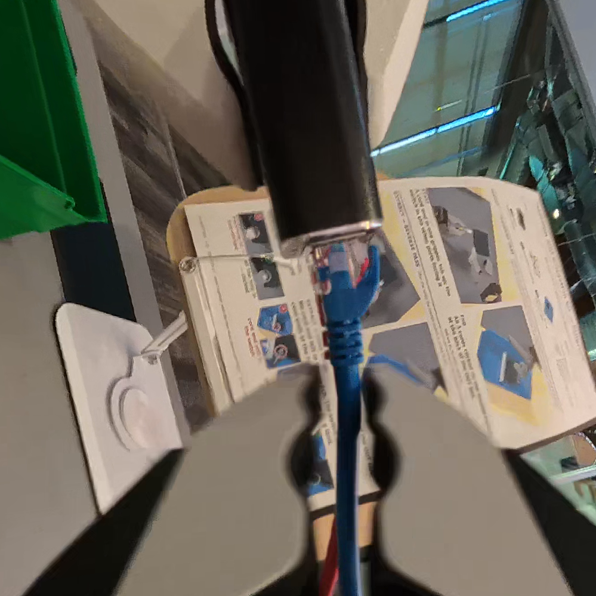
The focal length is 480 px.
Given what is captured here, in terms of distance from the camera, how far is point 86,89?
2.346 feet

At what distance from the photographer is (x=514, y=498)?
2.94 inches

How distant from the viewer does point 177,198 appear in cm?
313.2

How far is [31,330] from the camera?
16.99 inches

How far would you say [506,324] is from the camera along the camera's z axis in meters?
0.470

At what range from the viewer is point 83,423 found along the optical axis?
1.418ft

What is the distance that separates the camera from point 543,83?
4071 millimetres

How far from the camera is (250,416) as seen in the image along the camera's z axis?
0.340ft
